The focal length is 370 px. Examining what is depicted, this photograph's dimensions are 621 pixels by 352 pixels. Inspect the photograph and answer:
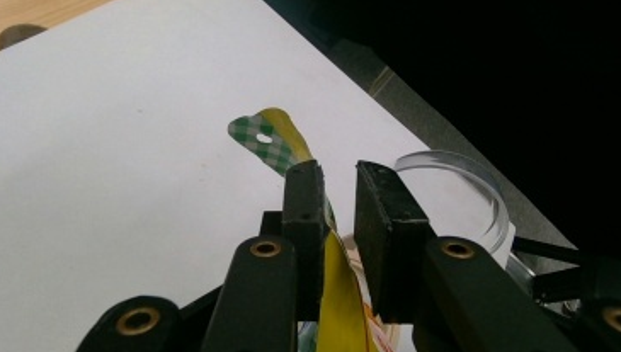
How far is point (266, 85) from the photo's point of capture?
0.394 meters

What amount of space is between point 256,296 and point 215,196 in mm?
266

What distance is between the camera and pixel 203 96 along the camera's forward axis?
1.163 feet

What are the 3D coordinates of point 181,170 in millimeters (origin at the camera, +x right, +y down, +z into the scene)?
(-110, -4, 313)

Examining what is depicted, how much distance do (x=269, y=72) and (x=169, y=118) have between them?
12.7 cm

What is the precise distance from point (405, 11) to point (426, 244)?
1149 millimetres

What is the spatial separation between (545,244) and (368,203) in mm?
1497

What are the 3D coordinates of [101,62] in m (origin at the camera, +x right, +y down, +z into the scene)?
(-0.185, -0.101, 0.323)

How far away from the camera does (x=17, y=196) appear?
0.825 ft

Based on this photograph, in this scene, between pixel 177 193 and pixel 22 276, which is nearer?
pixel 22 276

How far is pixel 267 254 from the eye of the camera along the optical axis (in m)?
0.072

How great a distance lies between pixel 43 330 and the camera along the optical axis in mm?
226

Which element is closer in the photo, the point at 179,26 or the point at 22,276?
the point at 22,276

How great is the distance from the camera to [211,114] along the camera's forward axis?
350mm

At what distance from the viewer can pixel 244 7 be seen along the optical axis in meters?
0.430

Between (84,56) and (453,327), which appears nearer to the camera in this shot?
(453,327)

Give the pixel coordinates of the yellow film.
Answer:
(337, 322)

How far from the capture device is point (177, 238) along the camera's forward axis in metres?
0.288
